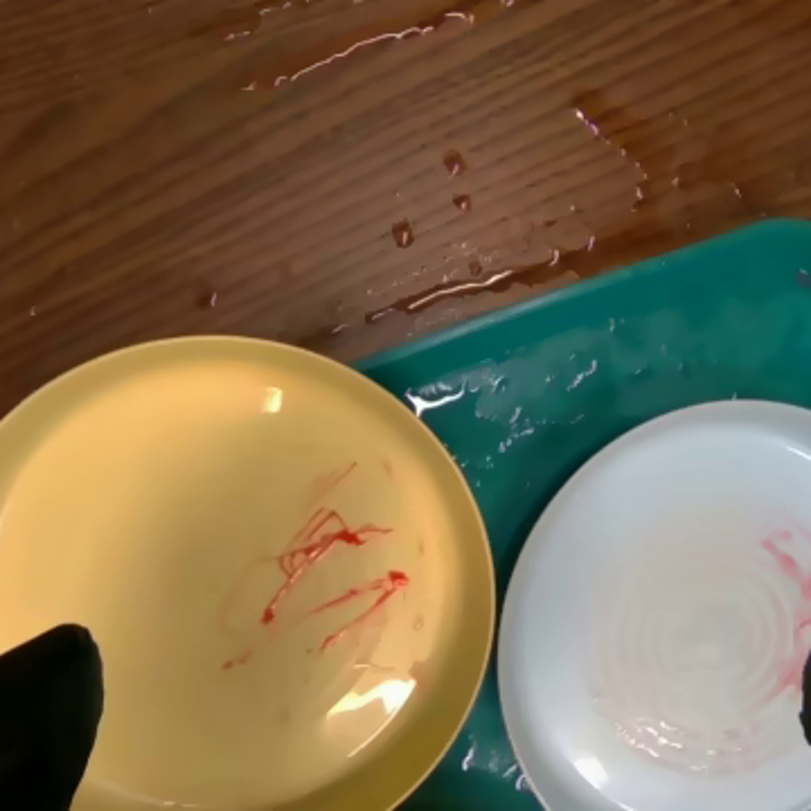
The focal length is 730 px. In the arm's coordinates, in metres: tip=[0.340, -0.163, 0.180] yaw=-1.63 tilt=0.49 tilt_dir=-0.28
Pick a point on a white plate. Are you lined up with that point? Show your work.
White plate: at (735, 607)
Going straight down, the gripper lands at: (397, 509)
Error right in the image ≈ 0.135 m
Error up in the image ≈ -0.041 m
Image right, in the arm's axes = (cos(yaw), sin(yaw)) = (cos(-1.63), sin(-1.63)) = (-0.059, -0.998)
Image up, in the arm's axes = (-sin(yaw), cos(yaw)) = (0.998, -0.059)
Move = error right × image right + error up × image up = 0.135 × (-0.059, -0.998) + (-0.041) × (0.998, -0.059) = (-0.049, -0.132) m
New position = tip + move = (0.340, -0.163) + (-0.049, -0.132) = (0.291, -0.295) m
Length of the move = √((-0.049)² + (-0.132)²) = 0.141 m
Lined up (within 0.02 m)? 0.141 ≥ 0.02, so no
